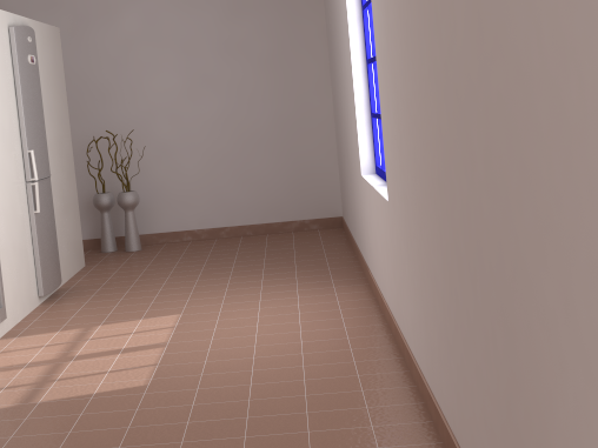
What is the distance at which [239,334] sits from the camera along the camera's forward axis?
18.6 feet

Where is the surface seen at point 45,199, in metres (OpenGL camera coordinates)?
(-1.78, 0.17, -7.24)

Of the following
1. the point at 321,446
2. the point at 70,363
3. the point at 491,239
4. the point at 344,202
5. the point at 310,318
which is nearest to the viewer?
the point at 491,239

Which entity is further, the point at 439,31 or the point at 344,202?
the point at 344,202

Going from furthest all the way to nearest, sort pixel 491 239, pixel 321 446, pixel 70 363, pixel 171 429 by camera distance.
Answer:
1. pixel 70 363
2. pixel 171 429
3. pixel 321 446
4. pixel 491 239

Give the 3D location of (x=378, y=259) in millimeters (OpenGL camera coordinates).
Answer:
(450, -199, -5972)

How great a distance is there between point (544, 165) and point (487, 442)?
1.15 m

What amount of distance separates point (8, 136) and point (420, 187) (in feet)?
12.3

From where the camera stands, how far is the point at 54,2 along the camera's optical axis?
374 inches

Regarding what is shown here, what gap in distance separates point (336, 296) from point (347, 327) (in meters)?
0.87

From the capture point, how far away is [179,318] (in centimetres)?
624

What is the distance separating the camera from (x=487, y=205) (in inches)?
97.8

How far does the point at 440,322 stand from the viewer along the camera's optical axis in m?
3.54

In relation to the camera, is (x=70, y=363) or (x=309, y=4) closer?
(x=70, y=363)

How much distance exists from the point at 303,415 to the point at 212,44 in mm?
5993

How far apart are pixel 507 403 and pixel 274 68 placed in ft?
24.3

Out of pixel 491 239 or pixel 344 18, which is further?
pixel 344 18

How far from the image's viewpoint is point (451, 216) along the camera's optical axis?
10.1 feet

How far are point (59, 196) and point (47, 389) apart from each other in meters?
3.35

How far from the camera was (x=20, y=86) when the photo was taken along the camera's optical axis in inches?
272

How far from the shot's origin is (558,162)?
1.80 m

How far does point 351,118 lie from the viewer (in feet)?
23.6

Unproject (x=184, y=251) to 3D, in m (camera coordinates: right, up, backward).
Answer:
(-1.01, -0.24, -9.11)
